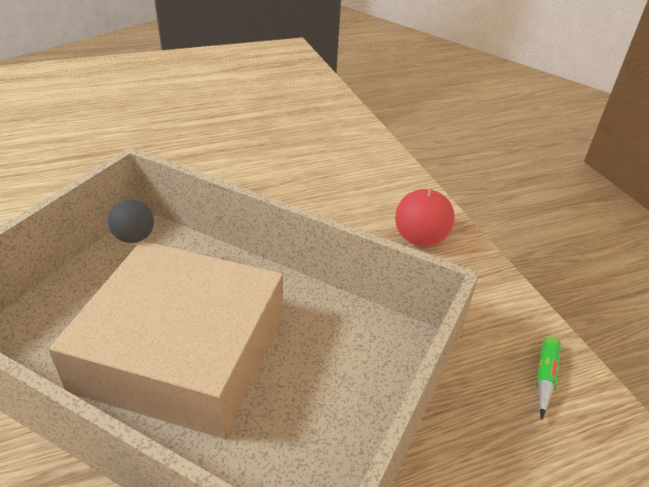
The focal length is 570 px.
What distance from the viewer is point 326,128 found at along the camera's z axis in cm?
80.4

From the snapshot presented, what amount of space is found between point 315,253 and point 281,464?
0.657ft

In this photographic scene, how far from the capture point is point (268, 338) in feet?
1.592

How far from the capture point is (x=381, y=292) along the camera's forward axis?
0.528 metres

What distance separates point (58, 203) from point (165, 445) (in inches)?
9.91

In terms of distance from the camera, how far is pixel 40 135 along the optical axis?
75.4 cm

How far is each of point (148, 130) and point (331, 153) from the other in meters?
0.255

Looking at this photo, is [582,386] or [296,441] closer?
[296,441]

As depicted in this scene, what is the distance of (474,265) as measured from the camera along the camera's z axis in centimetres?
59.4

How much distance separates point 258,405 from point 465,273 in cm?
19.9

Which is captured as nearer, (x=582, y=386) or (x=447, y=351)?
(x=447, y=351)

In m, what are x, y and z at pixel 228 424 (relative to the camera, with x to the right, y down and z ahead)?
(-0.072, 0.136, 0.425)

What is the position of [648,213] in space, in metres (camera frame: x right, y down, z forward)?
(1.223, -0.112, 2.139)

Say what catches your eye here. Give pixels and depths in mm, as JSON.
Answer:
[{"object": "box", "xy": [173, 337], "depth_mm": 428}, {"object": "marker", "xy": [547, 372], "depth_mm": 471}, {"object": "ball", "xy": [131, 221], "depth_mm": 495}]

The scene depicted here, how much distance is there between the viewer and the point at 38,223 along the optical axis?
1.687ft

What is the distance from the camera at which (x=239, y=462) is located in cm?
41.1

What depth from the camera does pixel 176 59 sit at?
96.5cm

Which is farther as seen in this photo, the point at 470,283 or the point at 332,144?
the point at 332,144
